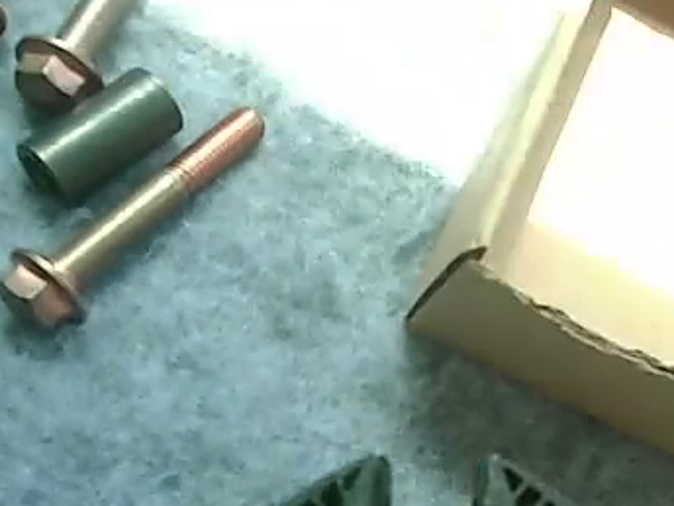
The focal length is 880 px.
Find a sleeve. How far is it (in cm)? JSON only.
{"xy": [104, 136], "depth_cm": 19.7}
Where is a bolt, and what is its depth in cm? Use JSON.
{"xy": [128, 220], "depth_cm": 19.8}
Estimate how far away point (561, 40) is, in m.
0.196
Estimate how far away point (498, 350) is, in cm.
21.0
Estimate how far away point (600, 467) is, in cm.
22.7
